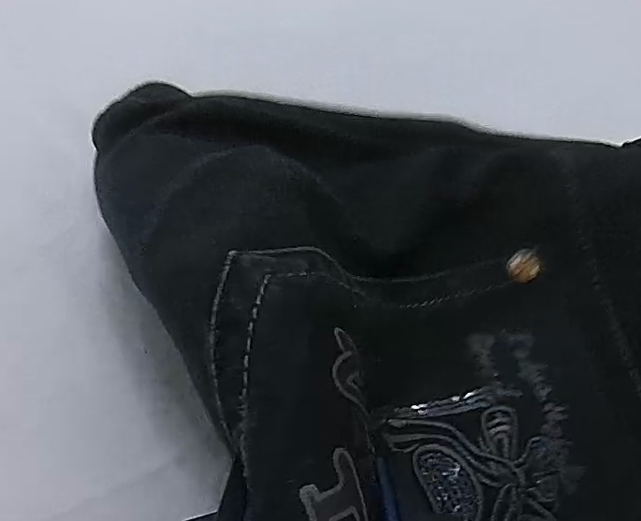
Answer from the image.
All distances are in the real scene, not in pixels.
Distance from the spot at (278, 518) to the spot at (517, 397)?
Somewhere around 7.4 centimeters.
Work out how far the spot at (278, 518) is from the camera's viewpoint.
Estimated at 9.5 centimeters.
Between the spot at (332, 98) and the spot at (517, 397), which is nearer the lens?
The spot at (517, 397), by the look of it.
Estimate the camera's range to the spot at (88, 34).
That's 23.7 centimeters.
From where this photo was taken, how far away is the spot at (51, 441)?
It's about 13.9 centimeters away.
Range to the spot at (233, 189)?
About 14.6 centimeters.
